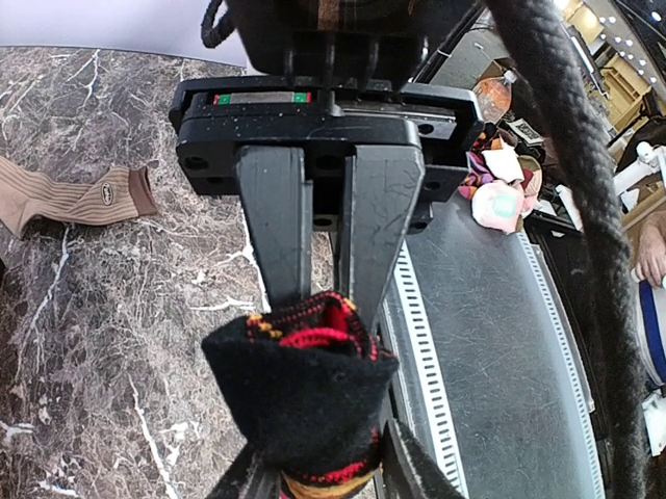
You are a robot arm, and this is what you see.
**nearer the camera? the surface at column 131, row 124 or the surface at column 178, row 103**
The surface at column 178, row 103.

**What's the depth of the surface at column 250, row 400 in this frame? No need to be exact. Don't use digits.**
Three inches.

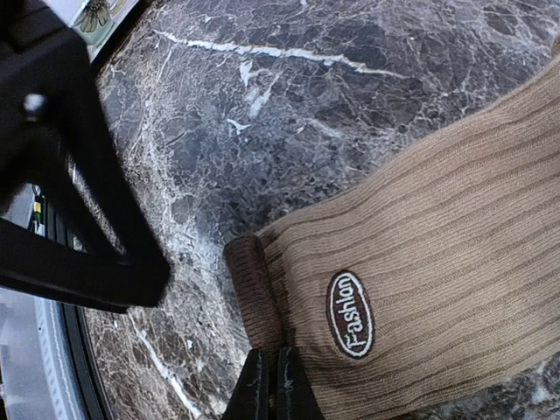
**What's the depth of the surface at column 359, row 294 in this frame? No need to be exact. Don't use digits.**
Three inches.

